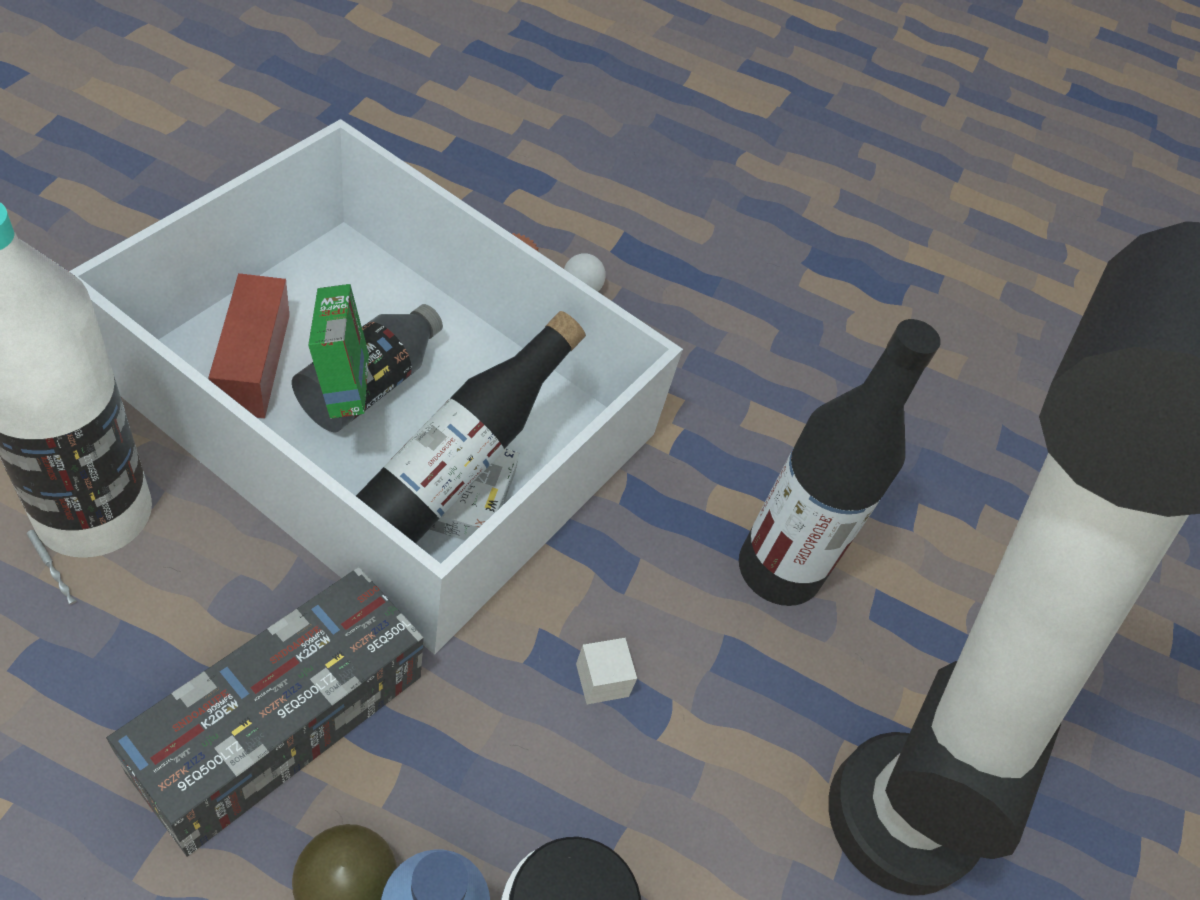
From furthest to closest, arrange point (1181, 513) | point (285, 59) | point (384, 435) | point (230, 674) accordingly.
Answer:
point (285, 59) > point (384, 435) > point (230, 674) > point (1181, 513)

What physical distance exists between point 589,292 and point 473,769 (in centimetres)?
40.5

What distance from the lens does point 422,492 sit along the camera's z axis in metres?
0.82

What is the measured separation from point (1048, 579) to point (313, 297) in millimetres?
733

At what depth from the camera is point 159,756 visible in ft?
2.25

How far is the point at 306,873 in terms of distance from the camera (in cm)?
67.2

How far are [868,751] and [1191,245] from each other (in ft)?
1.58

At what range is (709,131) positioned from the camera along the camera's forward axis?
4.229ft

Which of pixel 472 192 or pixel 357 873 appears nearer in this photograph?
pixel 357 873

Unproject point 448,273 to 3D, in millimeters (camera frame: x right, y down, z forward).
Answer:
(-146, -170, 1034)

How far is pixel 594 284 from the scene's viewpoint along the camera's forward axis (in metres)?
1.06

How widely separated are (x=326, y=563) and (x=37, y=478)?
0.718 ft

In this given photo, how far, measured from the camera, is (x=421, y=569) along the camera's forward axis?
2.462ft

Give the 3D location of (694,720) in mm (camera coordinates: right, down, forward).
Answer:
(74, 212, 837)

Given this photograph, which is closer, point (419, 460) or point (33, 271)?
point (33, 271)

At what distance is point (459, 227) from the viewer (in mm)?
980

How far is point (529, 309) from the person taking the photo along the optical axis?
98.9cm

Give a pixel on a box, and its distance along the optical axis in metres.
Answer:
[268, 709], 0.716 metres
